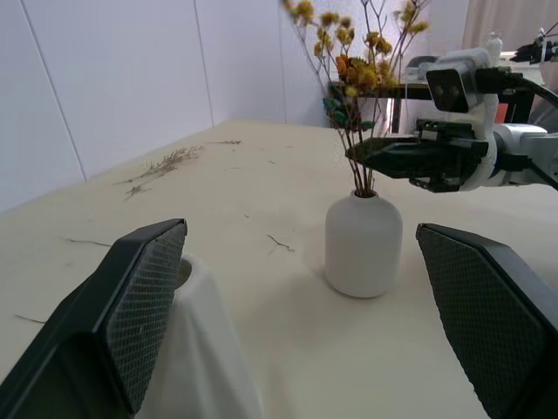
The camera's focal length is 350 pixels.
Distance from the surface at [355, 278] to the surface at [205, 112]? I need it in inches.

Roughly 28.3 in

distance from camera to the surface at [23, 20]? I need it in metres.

Roughly 0.534 m

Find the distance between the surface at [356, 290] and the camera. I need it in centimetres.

Roughly 29.2 cm

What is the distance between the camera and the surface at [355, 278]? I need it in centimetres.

Roughly 28.7 cm

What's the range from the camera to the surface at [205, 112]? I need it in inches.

Roughly 34.8 in

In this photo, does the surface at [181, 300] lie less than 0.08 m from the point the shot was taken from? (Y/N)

N

